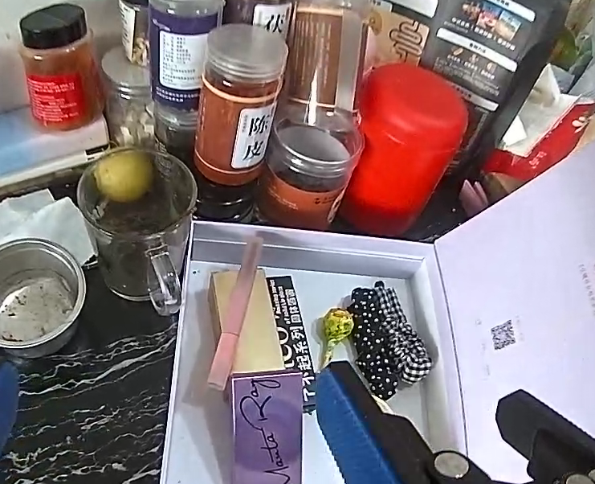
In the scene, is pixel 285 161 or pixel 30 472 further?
pixel 285 161

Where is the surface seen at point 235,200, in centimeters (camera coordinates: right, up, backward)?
(-5.0, 3.4, -40.1)

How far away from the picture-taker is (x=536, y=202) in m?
0.374

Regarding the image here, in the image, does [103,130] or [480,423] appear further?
[103,130]

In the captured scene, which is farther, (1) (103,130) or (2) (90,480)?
(1) (103,130)

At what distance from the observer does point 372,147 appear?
432mm

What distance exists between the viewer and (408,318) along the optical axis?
45.9 cm

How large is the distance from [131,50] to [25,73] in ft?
0.333

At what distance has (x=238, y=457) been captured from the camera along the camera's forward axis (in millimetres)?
324

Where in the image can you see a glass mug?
[138,226]

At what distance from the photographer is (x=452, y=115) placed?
0.412 meters

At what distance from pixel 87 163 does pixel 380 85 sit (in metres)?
0.290

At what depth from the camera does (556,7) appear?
1.275 ft

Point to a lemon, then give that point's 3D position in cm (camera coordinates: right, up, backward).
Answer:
[120, 174], at (-15.7, 6.2, -42.0)

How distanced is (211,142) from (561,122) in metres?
0.388

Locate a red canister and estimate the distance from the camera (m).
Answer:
[403,149], 0.418 m

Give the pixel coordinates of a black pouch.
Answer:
(454,11)

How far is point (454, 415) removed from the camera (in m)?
0.362

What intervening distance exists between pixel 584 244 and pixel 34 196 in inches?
19.27

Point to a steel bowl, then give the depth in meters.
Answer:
(24,298), 0.377 meters

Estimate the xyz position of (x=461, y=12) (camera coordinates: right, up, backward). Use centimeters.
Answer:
(17.2, 21.5, -42.8)

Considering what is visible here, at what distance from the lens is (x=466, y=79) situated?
1.530ft
